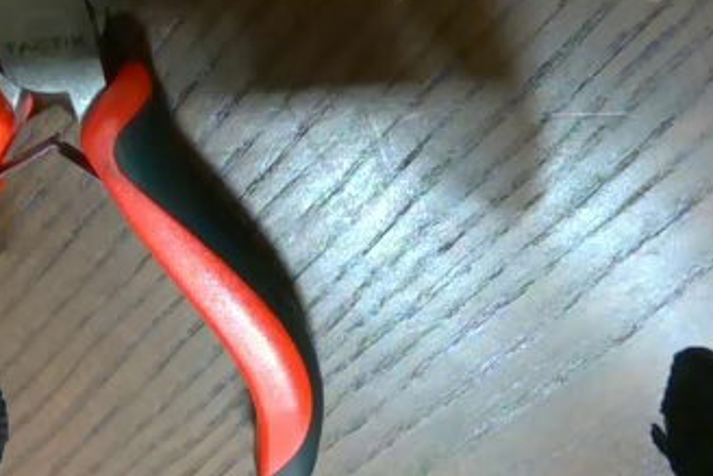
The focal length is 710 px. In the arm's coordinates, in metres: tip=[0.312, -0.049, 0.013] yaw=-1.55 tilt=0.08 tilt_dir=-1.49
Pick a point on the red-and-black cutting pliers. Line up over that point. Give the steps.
Red-and-black cutting pliers: pixel (38, 64)
Spot straight below the gripper: (308, 311)
Offset right in the picture ≈ -0.034 m
Offset up in the picture ≈ 0.044 m
Picture right, in the arm's axes = (cos(yaw), sin(yaw)) = (cos(-1.55), sin(-1.55)) = (0.021, -1.000)
Picture up, in the arm's axes = (-sin(yaw), cos(yaw)) = (1.000, 0.021)
Move = offset right × picture right + offset up × picture up = -0.034 × (0.021, -1.000) + 0.044 × (1.000, 0.021) = (0.043, 0.035) m
Target = tip + move = (0.312, -0.049) + (0.043, 0.035) = (0.355, -0.014) m
Distance to move = √(0.043² + 0.035²) = 0.055 m
Already lined up (within 0.02 m)? 0.055 ≥ 0.02, so no
